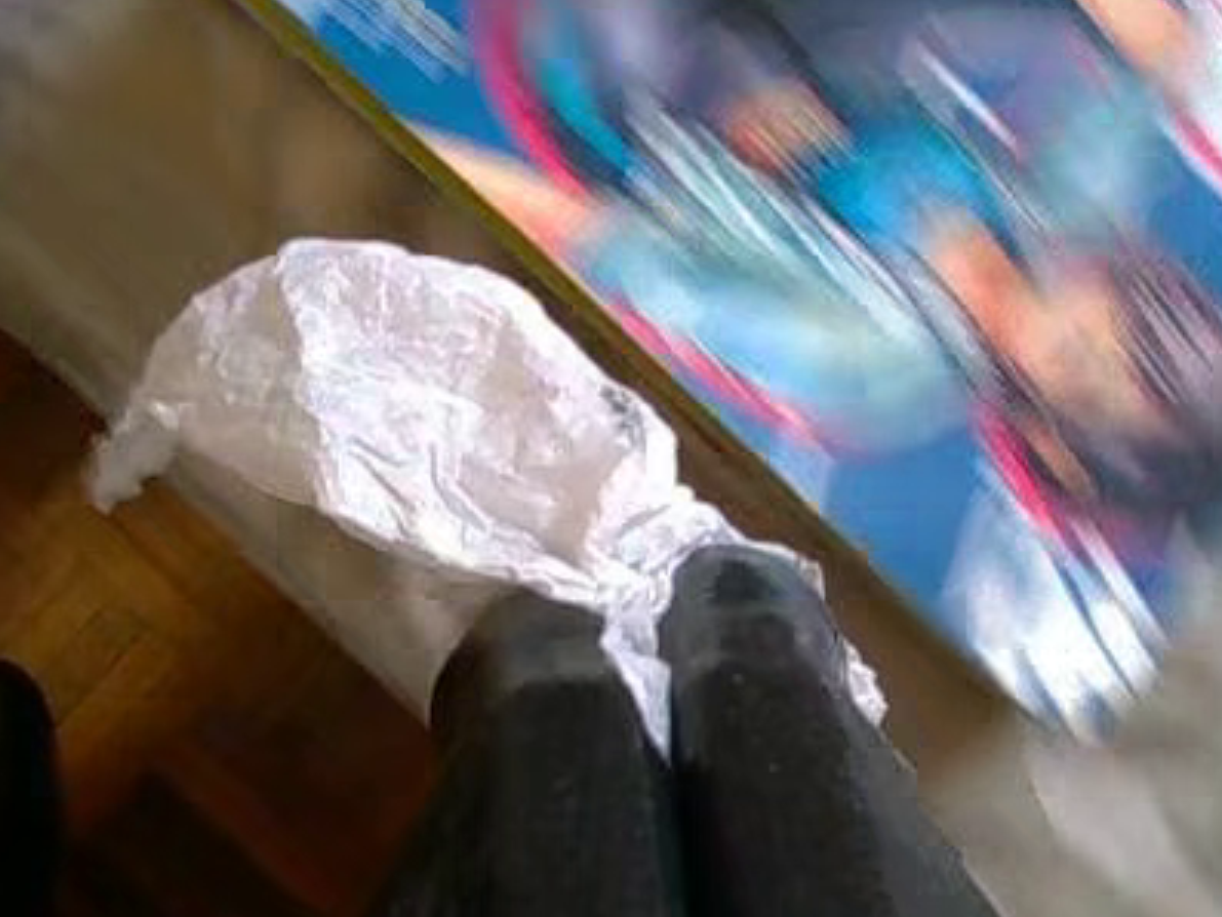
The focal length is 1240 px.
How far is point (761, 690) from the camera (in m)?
0.072
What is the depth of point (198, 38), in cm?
21.4
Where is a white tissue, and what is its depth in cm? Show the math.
Location: (386, 389)
Opposite edges: (165, 333), (685, 557)
Span in pixels = √((685 − 165)² + (557 − 333)²) = 566 px
Physical span ≈ 4.8 cm
Distance = focal length × physical span ÷ span in pixels = 1240 × 4.8 ÷ 566 = 10.5 cm
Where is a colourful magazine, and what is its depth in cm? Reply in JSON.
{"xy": [1008, 158], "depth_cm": 20.6}
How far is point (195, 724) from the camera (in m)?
0.710
